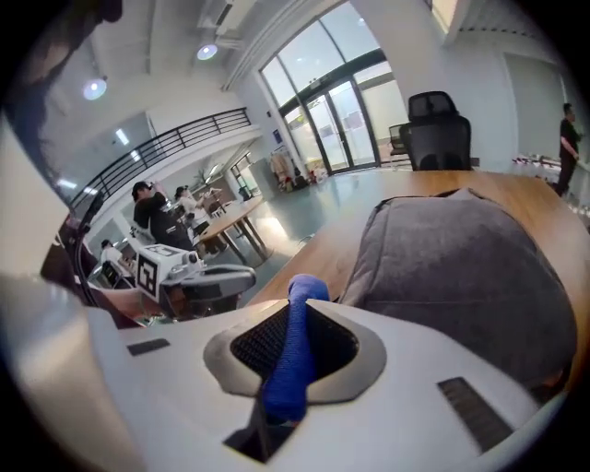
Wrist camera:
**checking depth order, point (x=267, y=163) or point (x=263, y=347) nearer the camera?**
Point (x=263, y=347) is closer.

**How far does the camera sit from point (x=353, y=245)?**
Approximately 0.37m.

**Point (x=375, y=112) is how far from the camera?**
Roughly 2.46m.

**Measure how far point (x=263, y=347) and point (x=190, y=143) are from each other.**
Approximately 5.51m.

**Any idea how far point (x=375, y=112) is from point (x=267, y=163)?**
Around 4.13m, point to point.

